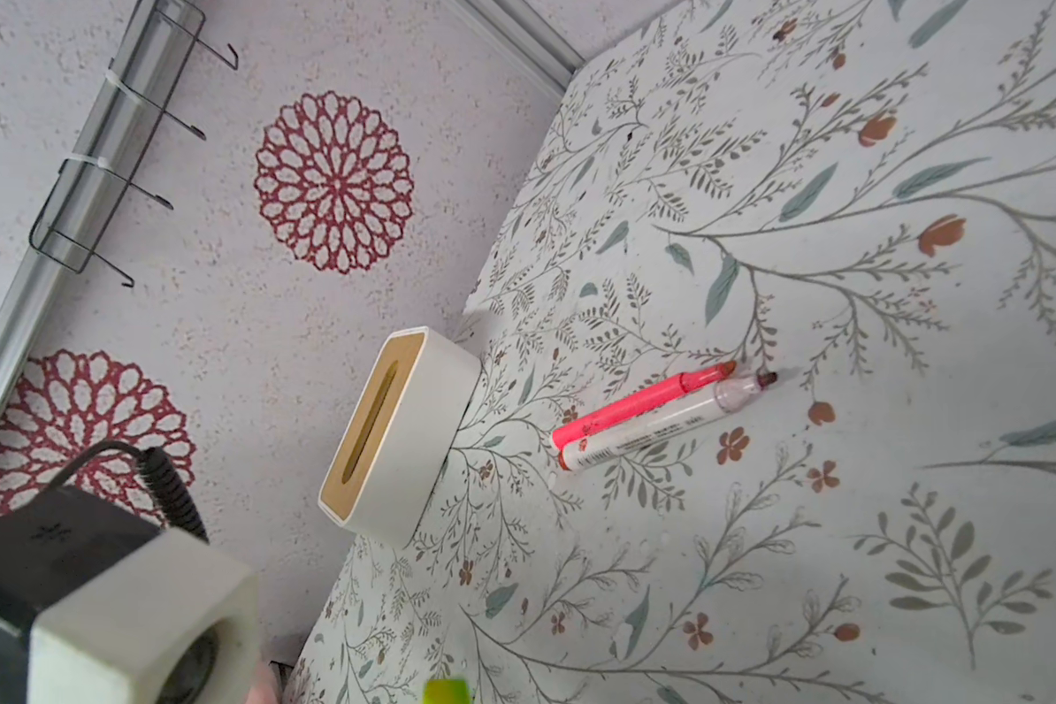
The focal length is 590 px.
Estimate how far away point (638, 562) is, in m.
0.289
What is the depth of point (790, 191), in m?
0.301
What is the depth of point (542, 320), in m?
0.472
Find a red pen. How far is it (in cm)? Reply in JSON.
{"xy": [689, 380], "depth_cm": 29.2}
